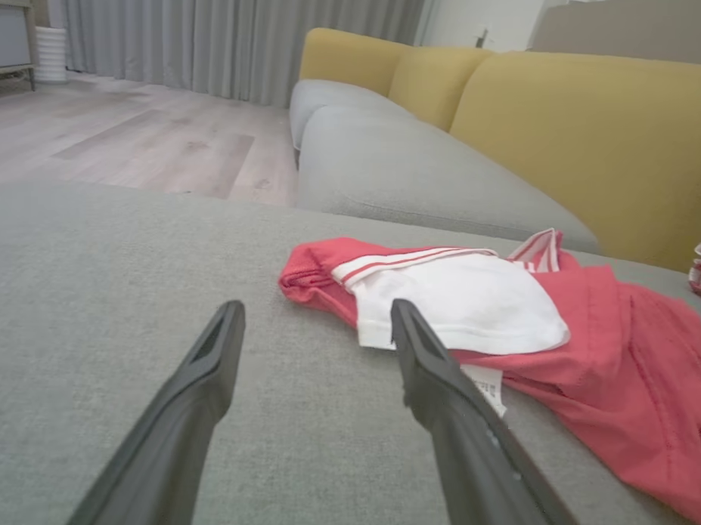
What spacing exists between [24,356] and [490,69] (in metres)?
1.62

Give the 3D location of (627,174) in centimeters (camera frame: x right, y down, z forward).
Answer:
(56.0, -17.7, 79.6)

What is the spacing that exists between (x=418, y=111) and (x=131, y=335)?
2.04 meters

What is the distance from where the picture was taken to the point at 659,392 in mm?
221

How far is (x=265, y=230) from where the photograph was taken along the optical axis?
36.3 cm

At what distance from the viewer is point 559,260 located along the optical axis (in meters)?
0.34

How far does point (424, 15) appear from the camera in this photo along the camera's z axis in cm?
324.9

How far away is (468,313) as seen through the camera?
247 mm

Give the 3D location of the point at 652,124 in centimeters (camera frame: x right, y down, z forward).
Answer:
(58.4, -26.8, 76.2)

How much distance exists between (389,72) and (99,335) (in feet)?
9.29

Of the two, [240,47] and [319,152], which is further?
[240,47]

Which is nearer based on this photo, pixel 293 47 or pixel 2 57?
pixel 2 57

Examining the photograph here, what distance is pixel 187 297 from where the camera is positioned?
0.24 m

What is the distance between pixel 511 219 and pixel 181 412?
0.72m

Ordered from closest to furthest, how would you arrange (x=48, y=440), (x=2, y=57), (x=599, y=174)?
(x=48, y=440)
(x=599, y=174)
(x=2, y=57)

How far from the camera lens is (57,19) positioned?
2775 millimetres

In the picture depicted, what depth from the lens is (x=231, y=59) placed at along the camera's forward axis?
10.637 ft

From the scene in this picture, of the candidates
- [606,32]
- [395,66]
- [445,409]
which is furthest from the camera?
[395,66]

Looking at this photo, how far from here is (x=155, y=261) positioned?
0.27m

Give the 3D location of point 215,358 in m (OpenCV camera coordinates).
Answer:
(-0.030, 0.022, 0.080)

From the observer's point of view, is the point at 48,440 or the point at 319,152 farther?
the point at 319,152

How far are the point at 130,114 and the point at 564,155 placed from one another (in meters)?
2.28

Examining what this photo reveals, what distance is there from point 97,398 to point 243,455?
80mm
